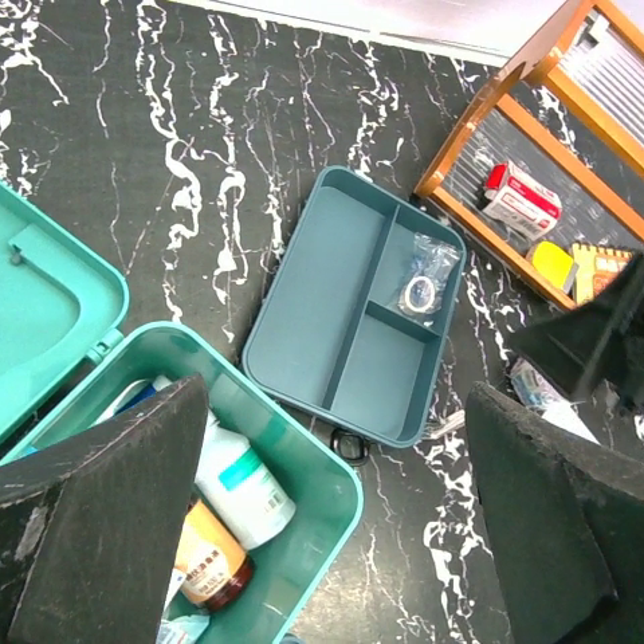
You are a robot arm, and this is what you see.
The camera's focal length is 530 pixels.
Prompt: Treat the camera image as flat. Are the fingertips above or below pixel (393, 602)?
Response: Above

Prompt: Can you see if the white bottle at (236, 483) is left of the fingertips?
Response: Yes

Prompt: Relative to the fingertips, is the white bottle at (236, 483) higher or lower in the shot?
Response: Lower

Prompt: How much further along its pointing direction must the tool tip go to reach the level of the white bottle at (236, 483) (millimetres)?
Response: 59

